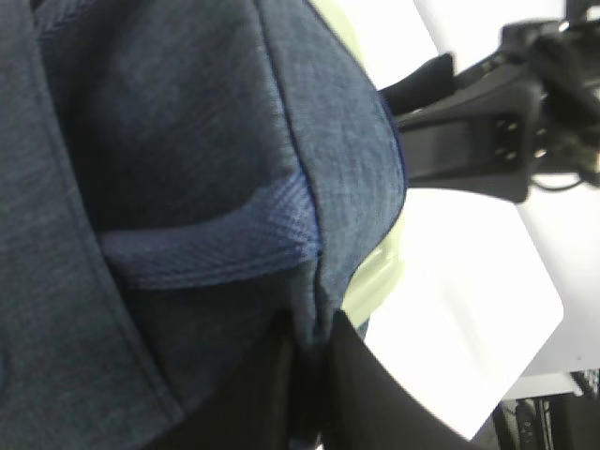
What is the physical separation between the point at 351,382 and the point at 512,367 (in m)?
0.513

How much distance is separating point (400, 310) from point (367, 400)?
38.9 cm

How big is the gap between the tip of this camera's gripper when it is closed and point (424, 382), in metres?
0.349

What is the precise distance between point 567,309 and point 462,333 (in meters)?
0.313

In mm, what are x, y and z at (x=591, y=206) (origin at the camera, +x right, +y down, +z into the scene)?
(422, -4, 675)

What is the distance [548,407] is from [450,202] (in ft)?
2.746

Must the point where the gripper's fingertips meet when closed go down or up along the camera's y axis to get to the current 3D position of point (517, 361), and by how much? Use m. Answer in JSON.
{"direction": "down", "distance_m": 0.137}

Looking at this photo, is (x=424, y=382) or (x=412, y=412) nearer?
(x=412, y=412)

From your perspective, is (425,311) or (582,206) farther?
(582,206)

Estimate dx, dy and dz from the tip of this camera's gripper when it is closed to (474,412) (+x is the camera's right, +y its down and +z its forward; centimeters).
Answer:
(16.6, 16.0, 32.8)

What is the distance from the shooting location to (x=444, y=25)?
2.435ft

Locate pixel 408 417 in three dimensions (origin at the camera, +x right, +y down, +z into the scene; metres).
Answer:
(0.016, 0.031, 0.069)

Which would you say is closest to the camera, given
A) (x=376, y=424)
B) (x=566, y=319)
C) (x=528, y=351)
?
(x=376, y=424)

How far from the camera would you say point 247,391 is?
76 mm

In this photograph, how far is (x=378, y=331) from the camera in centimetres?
42.1

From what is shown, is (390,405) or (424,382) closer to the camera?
(390,405)

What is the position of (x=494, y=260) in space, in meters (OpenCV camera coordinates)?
(0.248, 0.064, 0.591)

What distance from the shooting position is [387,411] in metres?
0.072

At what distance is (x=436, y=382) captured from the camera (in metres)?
0.435

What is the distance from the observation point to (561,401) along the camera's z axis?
3.495 ft

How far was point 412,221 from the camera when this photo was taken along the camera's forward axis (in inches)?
20.31

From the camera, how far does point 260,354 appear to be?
9.2cm

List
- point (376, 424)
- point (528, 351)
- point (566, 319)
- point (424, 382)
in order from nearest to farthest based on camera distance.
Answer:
point (376, 424), point (424, 382), point (528, 351), point (566, 319)

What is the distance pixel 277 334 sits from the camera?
0.100 metres

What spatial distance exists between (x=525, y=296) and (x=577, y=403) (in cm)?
61.8

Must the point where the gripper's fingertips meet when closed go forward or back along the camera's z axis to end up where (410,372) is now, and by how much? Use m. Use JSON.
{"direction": "forward", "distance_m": 0.303}
